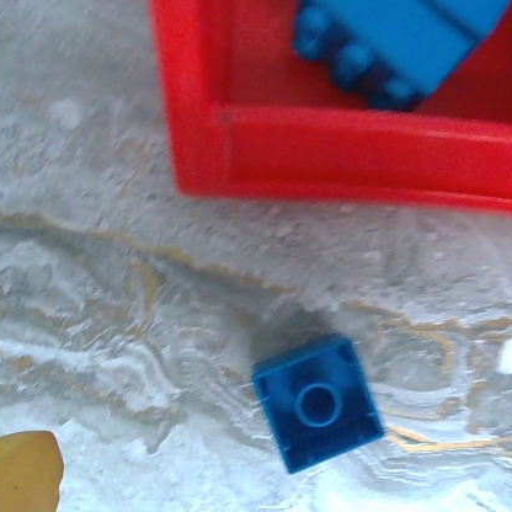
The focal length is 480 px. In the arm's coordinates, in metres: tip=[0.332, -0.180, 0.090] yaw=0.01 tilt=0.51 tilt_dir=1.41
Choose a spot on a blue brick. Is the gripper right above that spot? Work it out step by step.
Blue brick: pixel (316, 403)
Spot straight below the gripper: (273, 398)
Offset right in the image ~ 0.013 m
Offset up in the image ~ -0.001 m
Image right, in the arm's axes = (cos(yaw), sin(yaw)) = (cos(0.01), sin(0.01)) = (1.000, 0.010)
Image up, in the arm's axes = (-sin(yaw), cos(yaw)) = (-0.010, 1.000)
Move = offset right * image right + offset up * image up = 0.013 * (1.000, 0.010) + (-0.001) * (-0.010, 1.000) = (0.013, -0.001) m
Target = tip + move = (0.332, -0.180) + (0.013, -0.001) = (0.345, -0.181) m
Length of the move = sqrt(0.013**2 + (-0.001)**2) = 0.013 m
Lined up (within 0.02 m)? 0.013 < 0.02, so yes
